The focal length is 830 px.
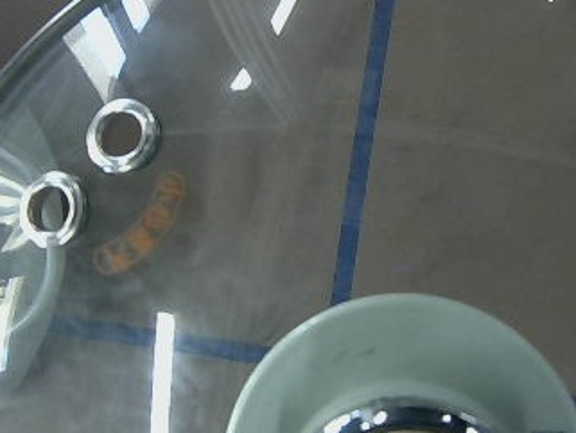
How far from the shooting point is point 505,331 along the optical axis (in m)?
0.157

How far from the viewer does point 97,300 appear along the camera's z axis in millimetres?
242

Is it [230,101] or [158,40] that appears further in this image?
[230,101]

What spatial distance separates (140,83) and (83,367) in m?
0.083

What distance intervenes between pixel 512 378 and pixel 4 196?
13.6 cm

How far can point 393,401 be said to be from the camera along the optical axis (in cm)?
14.3

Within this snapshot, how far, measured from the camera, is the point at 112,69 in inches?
8.48

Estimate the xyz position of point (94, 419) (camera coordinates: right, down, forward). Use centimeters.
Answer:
(-5.4, 5.7, 24.1)

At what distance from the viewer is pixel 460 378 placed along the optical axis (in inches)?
6.06

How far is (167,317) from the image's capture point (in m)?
0.257

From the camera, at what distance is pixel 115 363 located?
247 millimetres

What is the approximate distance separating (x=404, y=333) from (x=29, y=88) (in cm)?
11.4

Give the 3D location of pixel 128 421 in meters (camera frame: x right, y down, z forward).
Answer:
(-0.045, 0.058, 0.245)

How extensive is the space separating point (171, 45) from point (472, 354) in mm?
115

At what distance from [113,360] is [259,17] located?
10.7 centimetres

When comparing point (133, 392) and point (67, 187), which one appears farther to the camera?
point (133, 392)

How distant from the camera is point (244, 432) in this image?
0.158 metres

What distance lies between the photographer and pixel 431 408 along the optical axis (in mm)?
140

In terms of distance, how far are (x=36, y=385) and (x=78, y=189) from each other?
5.6cm

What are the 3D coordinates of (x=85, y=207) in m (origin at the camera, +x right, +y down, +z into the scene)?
(-0.054, -0.003, 0.227)
